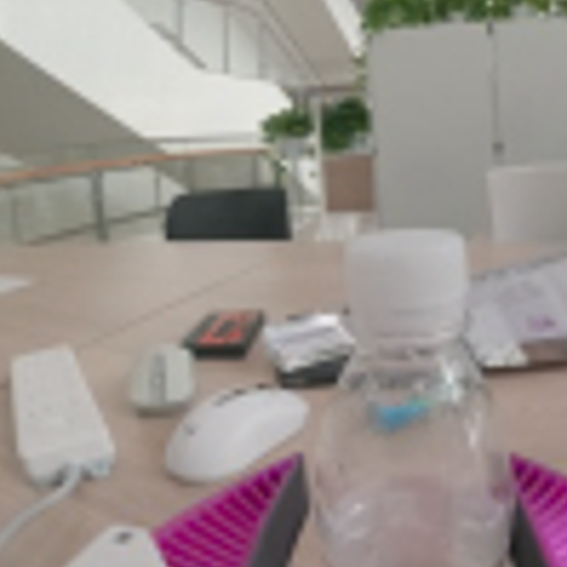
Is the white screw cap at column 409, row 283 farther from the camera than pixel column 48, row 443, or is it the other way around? Pixel column 48, row 443
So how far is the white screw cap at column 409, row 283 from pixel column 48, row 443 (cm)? 31.2 cm
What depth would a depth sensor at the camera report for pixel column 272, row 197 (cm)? 156.4 cm
